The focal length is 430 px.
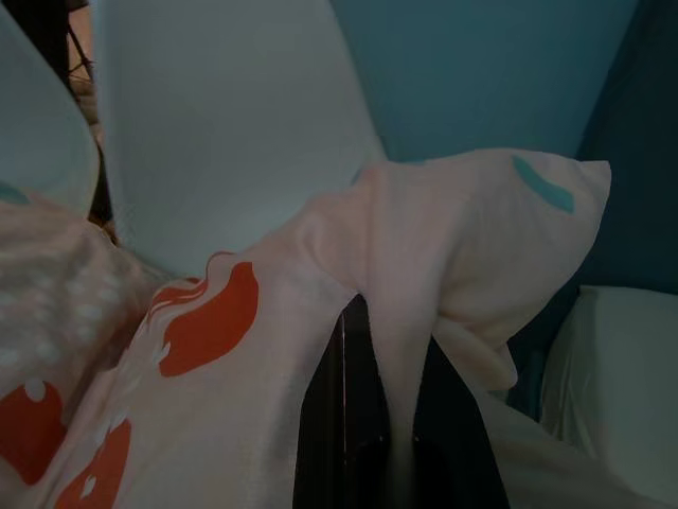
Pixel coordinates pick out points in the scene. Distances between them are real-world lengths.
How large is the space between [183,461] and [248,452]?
2.1cm

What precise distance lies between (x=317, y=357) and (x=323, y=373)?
2.1cm

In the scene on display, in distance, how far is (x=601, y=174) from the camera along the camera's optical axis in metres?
0.166

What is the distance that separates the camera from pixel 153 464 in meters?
0.109

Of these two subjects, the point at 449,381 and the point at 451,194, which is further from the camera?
the point at 451,194

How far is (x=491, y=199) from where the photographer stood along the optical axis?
0.124 m

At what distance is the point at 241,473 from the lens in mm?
88

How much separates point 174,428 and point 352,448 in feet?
0.216

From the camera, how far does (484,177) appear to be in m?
0.131

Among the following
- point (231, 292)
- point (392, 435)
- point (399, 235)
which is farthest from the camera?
point (231, 292)

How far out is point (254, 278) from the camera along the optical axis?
0.144 m

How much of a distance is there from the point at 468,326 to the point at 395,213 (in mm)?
36

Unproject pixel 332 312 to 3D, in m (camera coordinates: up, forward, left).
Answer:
(-0.016, 0.110, 0.002)

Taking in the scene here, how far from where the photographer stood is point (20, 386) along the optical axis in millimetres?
220

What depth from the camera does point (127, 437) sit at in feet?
0.435

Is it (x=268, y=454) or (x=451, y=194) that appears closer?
(x=268, y=454)

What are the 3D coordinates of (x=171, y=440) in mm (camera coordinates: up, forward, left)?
(-49, 110, 43)

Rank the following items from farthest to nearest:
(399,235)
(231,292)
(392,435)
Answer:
(231,292) > (399,235) > (392,435)

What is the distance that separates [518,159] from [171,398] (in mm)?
139

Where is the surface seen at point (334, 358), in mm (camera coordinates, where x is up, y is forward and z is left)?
(-20, 80, 1)

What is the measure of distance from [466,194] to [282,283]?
0.059m

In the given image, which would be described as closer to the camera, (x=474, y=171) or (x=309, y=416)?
(x=309, y=416)

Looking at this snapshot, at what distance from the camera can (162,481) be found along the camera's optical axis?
0.329ft
